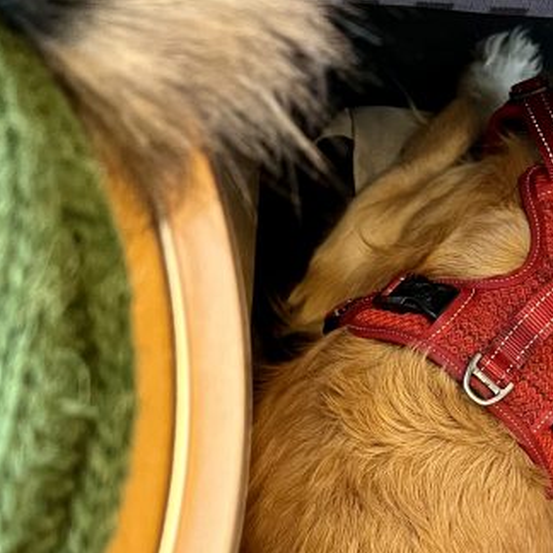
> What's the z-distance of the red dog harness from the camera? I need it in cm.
Looks like 80.8 cm.
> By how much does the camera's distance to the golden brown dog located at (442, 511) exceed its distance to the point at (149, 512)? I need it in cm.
Approximately 30.9 cm.
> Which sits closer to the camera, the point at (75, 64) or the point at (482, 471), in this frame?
The point at (75, 64) sits closer.
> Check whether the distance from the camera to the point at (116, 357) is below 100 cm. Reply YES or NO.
YES
